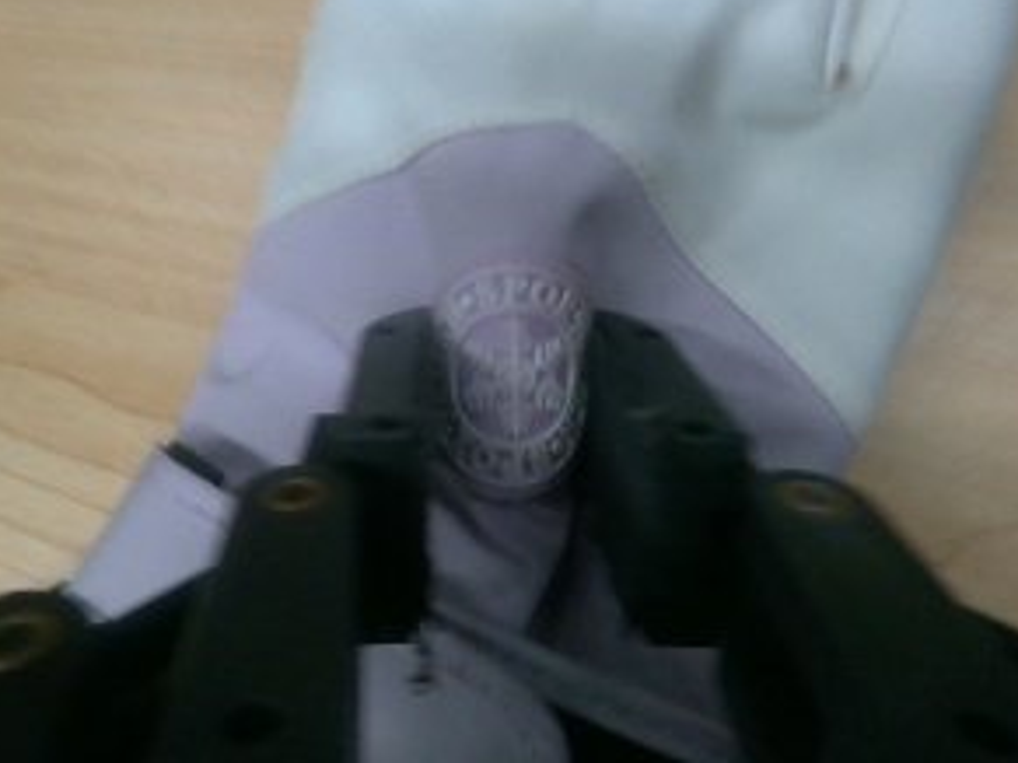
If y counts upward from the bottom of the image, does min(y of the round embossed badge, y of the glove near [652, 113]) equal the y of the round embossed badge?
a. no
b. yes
b
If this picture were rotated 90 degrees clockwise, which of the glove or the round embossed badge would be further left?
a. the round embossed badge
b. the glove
a
